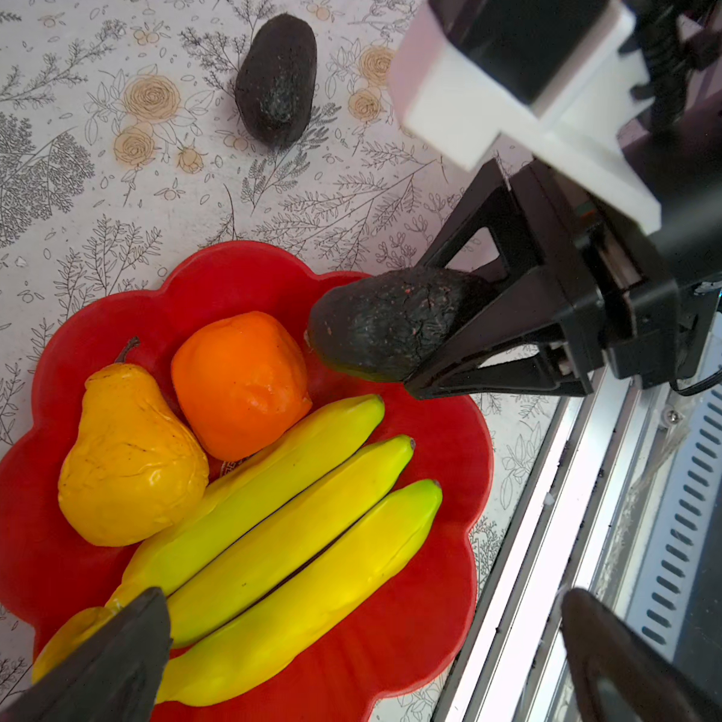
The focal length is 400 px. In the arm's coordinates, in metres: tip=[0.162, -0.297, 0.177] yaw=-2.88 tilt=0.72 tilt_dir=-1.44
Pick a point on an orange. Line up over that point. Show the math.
Orange: pixel (239, 364)
Spot straight below the gripper: (342, 535)
Gap right in the image ≈ -0.056 m
Gap up in the image ≈ 0.081 m
Image right, in the arm's axes = (cos(yaw), sin(yaw)) = (cos(-2.88), sin(-2.88)) = (-0.966, -0.259)
Image up, in the arm's axes = (-sin(yaw), cos(yaw)) = (0.259, -0.966)
Move = gap right · image right + gap up · image up = -0.056 · (-0.966, -0.259) + 0.081 · (0.259, -0.966) = (0.075, -0.064) m
Goal = tip + move = (0.162, -0.297) + (0.075, -0.064) = (0.237, -0.361) m
Length of the move = √(0.075² + (-0.064)²) = 0.099 m
Lined up before moving (within 0.02 m)? 0.099 ≥ 0.02, so no
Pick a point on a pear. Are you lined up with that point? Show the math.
Pear: pixel (135, 470)
Spot straight below the gripper: (342, 535)
Gap right in the image ≈ -0.097 m
Gap up in the image ≈ 0.031 m
Image right, in the arm's axes = (cos(yaw), sin(yaw)) = (cos(-2.88), sin(-2.88)) = (-0.966, -0.259)
Image up, in the arm's axes = (-sin(yaw), cos(yaw)) = (0.259, -0.966)
Move = gap right · image right + gap up · image up = -0.097 · (-0.966, -0.259) + 0.031 · (0.259, -0.966) = (0.102, -0.005) m
Goal = tip + move = (0.162, -0.297) + (0.102, -0.005) = (0.264, -0.302) m
Length of the move = √(0.102² + (-0.005)²) = 0.102 m
Lined up (within 0.02 m)? 0.102 ≥ 0.02, so no
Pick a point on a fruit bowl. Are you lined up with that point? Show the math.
Fruit bowl: pixel (50, 575)
Spot straight below the gripper: (342, 535)
Gap right in the image ≈ -0.142 m
Gap up in the image ≈ -0.015 m
Image right, in the arm's axes = (cos(yaw), sin(yaw)) = (cos(-2.88), sin(-2.88)) = (-0.966, -0.259)
Image up, in the arm's axes = (-sin(yaw), cos(yaw)) = (0.259, -0.966)
Move = gap right · image right + gap up · image up = -0.142 · (-0.966, -0.259) + (-0.015) · (0.259, -0.966) = (0.133, 0.051) m
Goal = tip + move = (0.162, -0.297) + (0.133, 0.051) = (0.295, -0.246) m
Length of the move = √(0.133² + 0.051²) = 0.142 m
Lined up (within 0.02 m)? 0.142 ≥ 0.02, so no
